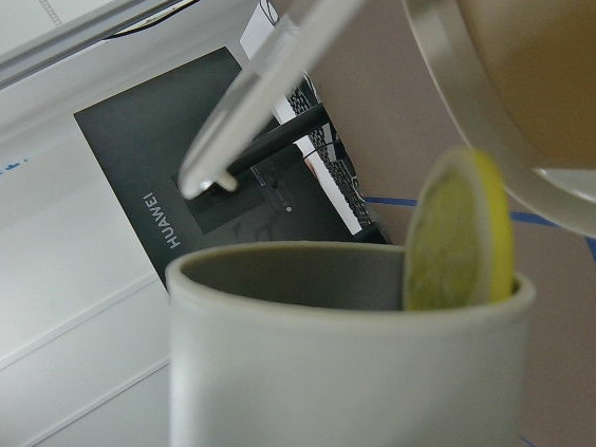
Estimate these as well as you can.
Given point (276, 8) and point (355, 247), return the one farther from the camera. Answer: Point (276, 8).
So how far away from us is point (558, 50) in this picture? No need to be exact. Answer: About 17 centimeters.
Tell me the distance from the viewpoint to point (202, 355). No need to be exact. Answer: About 11 centimeters.
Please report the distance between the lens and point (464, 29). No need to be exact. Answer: About 18 centimeters.
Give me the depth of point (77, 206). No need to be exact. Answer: About 244 centimeters.
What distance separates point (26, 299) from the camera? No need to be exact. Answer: About 241 centimeters.
